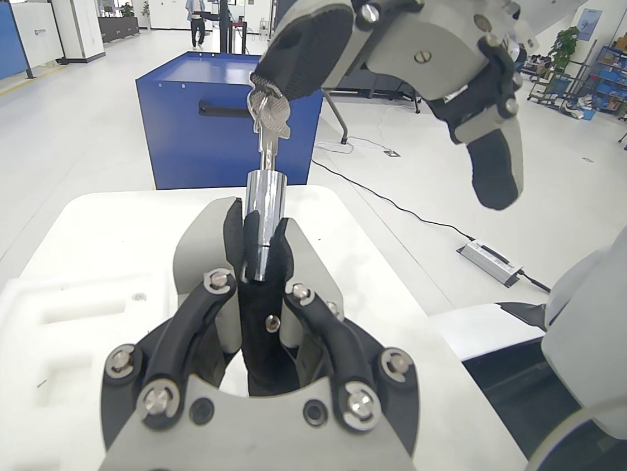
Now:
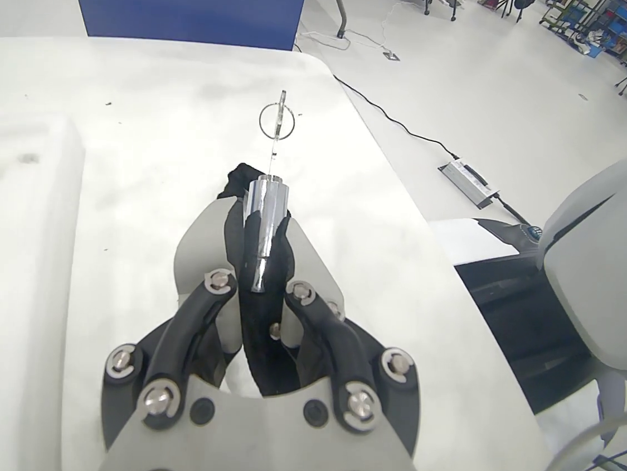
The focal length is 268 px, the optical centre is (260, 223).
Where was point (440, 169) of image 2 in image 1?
[458, 251]
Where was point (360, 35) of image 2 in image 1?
[361, 139]
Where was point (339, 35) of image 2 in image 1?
[343, 142]
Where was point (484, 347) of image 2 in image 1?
[491, 431]
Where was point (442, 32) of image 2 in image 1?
[435, 125]
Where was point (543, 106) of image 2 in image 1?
[548, 177]
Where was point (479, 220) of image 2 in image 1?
[501, 304]
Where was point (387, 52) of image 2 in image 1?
[387, 151]
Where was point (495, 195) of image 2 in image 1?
[520, 271]
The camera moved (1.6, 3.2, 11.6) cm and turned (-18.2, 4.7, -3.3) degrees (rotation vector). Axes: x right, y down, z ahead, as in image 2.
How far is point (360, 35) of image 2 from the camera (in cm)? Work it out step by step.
In image 1: (361, 139)
Lens distortion: too large to triangulate
Depth by eye ≈ 232.4 cm
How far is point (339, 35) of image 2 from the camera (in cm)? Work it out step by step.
In image 1: (343, 142)
Lens distortion: too large to triangulate
Depth by eye ≈ 219.0 cm
